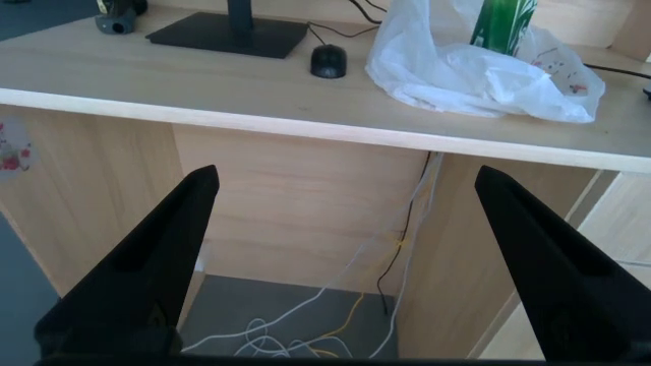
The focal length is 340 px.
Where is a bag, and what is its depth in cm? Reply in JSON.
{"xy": [444, 75], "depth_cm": 36.8}
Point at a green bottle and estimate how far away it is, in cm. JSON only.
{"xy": [505, 16], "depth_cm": 40.3}
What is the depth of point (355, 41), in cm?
58.4
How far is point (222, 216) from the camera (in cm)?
107.1
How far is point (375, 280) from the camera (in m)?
1.141
